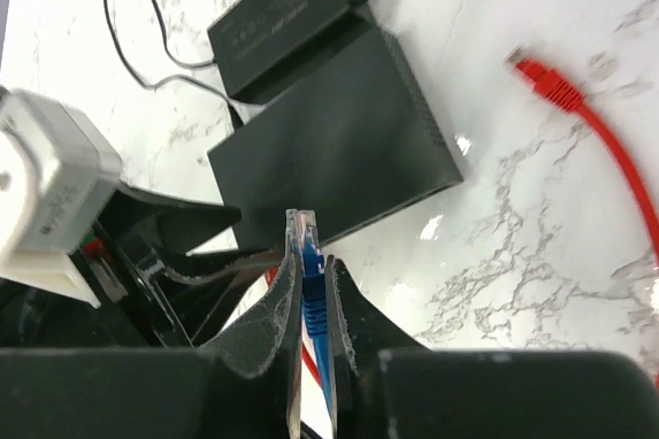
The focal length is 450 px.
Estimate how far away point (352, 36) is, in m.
0.28
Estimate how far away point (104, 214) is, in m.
0.23
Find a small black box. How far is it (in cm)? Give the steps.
Location: (347, 147)
Edge pixels: (292, 88), (358, 228)
Apparent span = √((358 − 292)² + (228 − 88)²) = 155 px
Physical span ≈ 10.0 cm
Depth = focal length × physical span / apparent span = 450 × 10.0 / 155 = 29.0 cm
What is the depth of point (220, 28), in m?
0.31
